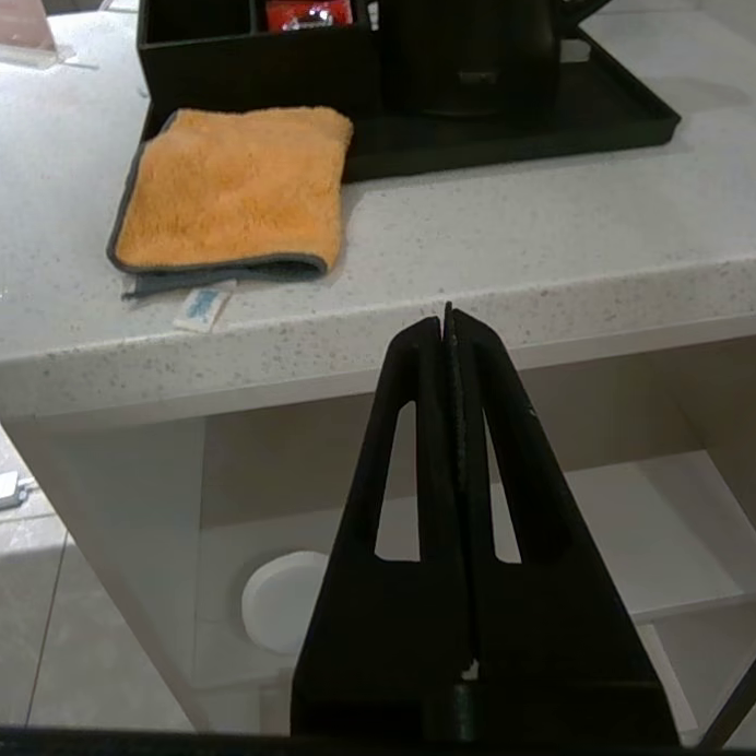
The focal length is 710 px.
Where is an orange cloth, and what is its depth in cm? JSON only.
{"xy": [235, 200], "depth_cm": 40.5}
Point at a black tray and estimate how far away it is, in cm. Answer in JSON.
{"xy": [609, 115], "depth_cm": 48.3}
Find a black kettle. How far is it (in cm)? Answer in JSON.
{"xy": [473, 22], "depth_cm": 45.8}
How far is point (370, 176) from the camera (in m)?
0.44
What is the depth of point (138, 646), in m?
1.12
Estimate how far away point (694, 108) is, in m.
0.50
